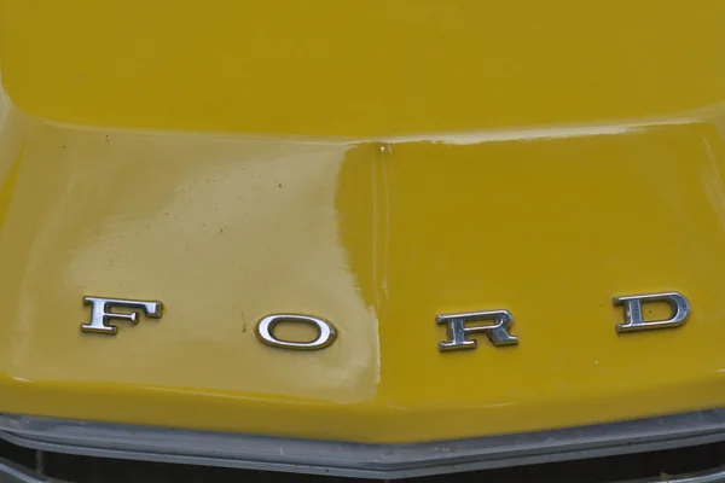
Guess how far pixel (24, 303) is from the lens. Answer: 35.0 in
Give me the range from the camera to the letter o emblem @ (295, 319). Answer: 34.0 in
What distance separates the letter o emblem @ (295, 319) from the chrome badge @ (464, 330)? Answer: 4.6 in
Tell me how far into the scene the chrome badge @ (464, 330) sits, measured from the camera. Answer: 34.1 in
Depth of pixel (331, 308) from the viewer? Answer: 34.1 in
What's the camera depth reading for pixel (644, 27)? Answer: 37.4 in
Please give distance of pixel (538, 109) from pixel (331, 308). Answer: 8.6 in
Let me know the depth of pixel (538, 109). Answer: 36.6 in
